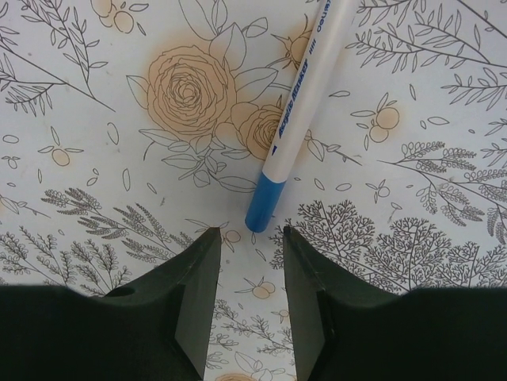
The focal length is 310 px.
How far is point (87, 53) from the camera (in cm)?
13.4
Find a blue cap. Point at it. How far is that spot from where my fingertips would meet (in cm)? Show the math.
Where the fingertips would meet: pixel (250, 234), depth ≈ 14.9 cm
Blue cap: pixel (268, 190), depth ≈ 14.9 cm
Ahead = object depth - fingertip depth = 14.9 - 14.9 = 0.0 cm
Right of the fingertips ≈ 0.8 cm
Down from the fingertips ≈ -2.1 cm
Distance = sqrt(ahead^2 + right^2 + down^2) = sqrt(0.0^2 + 0.8^2 + (-2.1)^2) = 2.2 cm
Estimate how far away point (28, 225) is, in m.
0.18
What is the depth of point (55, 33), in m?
0.13
